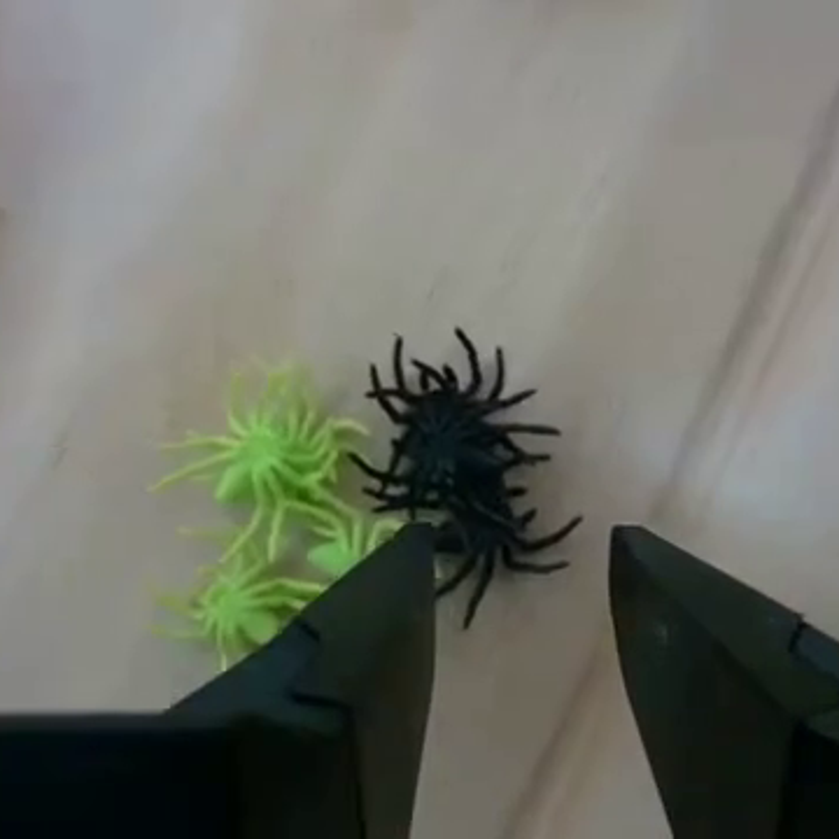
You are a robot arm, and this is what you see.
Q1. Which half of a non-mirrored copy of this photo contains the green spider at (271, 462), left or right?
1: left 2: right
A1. 1: left

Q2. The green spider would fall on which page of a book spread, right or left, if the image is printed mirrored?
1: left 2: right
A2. 2: right

